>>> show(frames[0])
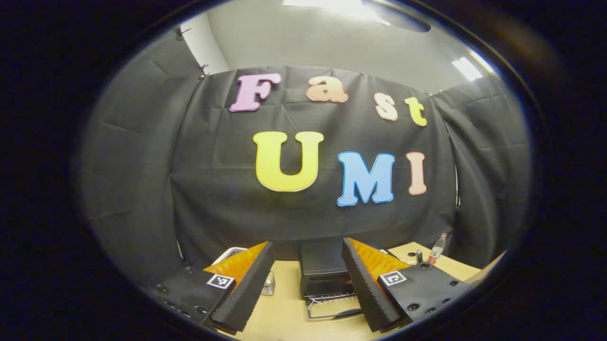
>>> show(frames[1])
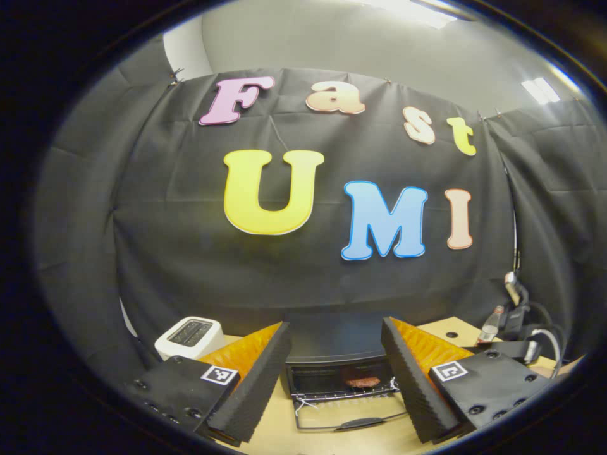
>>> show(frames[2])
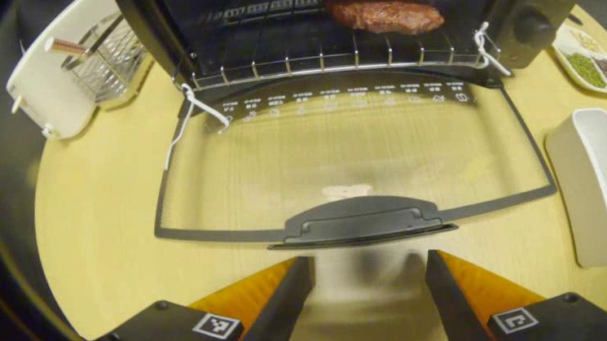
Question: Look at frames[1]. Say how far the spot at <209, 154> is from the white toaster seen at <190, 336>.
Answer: 654 mm

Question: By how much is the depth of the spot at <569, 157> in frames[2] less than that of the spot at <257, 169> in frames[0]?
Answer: 565 mm

